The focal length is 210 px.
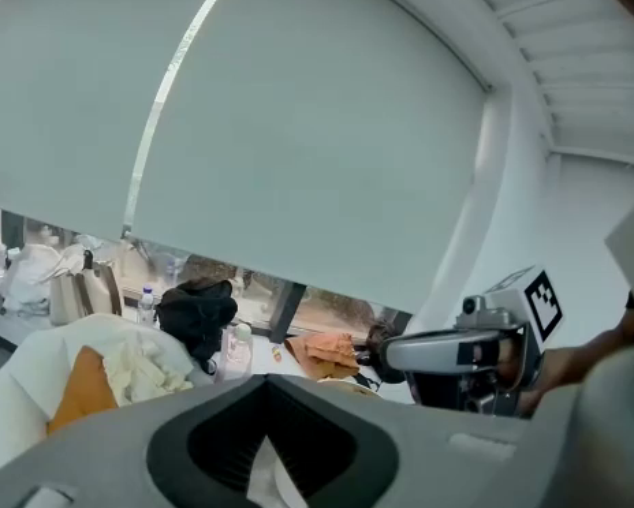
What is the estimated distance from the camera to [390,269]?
3.925ft

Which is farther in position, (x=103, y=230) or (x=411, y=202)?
(x=411, y=202)

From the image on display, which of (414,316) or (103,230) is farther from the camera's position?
(414,316)

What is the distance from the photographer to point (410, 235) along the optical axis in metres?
1.19

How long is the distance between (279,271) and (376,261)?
53.5 centimetres

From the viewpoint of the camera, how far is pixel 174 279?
109.5 cm

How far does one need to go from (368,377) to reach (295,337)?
1.632 feet

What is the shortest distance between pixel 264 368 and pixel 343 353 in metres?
0.45

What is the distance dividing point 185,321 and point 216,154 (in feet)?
2.25

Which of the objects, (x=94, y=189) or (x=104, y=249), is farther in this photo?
(x=104, y=249)

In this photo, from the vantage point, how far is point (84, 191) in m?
0.51

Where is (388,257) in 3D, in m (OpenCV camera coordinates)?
(0.400, 0.016, 1.167)

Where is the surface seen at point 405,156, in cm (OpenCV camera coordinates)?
(47.3, -51.0, 105.2)

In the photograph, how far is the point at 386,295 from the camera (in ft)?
4.07

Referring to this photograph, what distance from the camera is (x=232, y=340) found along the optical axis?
2.592 ft

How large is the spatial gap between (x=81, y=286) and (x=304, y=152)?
106.6 centimetres

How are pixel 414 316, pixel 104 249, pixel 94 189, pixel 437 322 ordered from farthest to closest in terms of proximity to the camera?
1. pixel 414 316
2. pixel 437 322
3. pixel 104 249
4. pixel 94 189

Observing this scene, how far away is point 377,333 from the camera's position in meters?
1.24

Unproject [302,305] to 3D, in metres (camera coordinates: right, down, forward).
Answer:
(-0.086, 0.327, 1.298)

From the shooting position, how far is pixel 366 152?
0.96 m

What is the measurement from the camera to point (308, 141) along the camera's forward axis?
33.40 inches

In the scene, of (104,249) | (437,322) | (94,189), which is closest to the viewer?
(94,189)

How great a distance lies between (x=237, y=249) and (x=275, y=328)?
50.3cm
